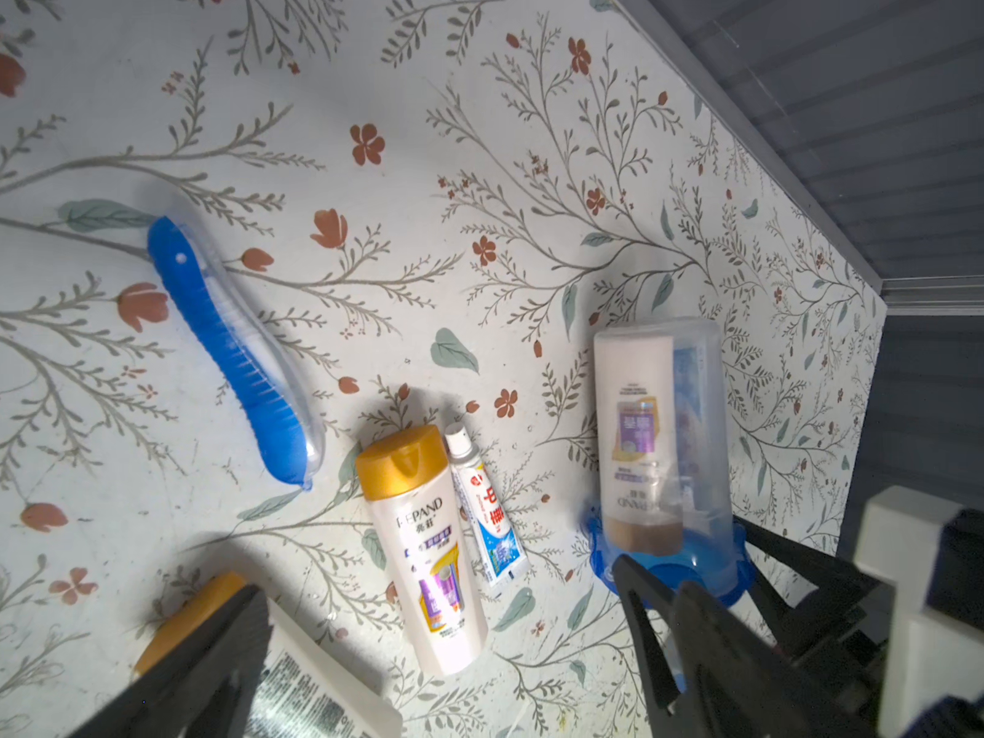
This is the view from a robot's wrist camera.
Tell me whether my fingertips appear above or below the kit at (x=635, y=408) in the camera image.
Below.
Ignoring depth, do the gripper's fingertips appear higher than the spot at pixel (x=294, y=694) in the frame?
Yes.
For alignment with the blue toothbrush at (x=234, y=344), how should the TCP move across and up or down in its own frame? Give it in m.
0.085 m left / 0.026 m up.
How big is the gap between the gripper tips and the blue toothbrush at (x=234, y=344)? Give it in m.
0.119 m.
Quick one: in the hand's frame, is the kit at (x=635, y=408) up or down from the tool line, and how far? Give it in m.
0.030 m down.
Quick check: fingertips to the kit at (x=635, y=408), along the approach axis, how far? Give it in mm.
127 mm.
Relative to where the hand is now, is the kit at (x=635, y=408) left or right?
Right.
